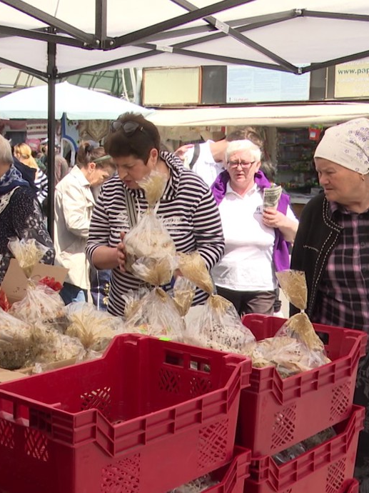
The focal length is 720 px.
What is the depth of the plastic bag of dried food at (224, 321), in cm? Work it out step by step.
Opposite edges: (184, 338), (255, 339)
Physical size ≈ 22.5 cm
Apparent size = √((255 − 184)² + (339 − 338)²) = 71 px
Distance = focal length × physical size / apparent size = 720 × 22.5 / 71 = 228.2 cm
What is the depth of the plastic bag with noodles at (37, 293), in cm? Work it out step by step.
Opposite edges: (33, 239), (35, 325)
Physical size ≈ 31.4 cm
Apparent size = √((35 − 33)² + (325 − 239)²) = 86 px
Distance = focal length × physical size / apparent size = 720 × 31.4 / 86 = 262.9 cm
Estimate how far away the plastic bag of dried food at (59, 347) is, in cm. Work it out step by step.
Opposite edges: (35, 347), (84, 347)
Physical size ≈ 16.4 cm
Apparent size = 84 − 35 = 49 px
Distance = focal length × physical size / apparent size = 720 × 16.4 / 49 = 241.0 cm
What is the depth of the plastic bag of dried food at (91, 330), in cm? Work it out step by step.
Opposite edges: (66, 330), (124, 330)
Physical size ≈ 19.9 cm
Apparent size = 124 − 66 = 58 px
Distance = focal length × physical size / apparent size = 720 × 19.9 / 58 = 247.0 cm
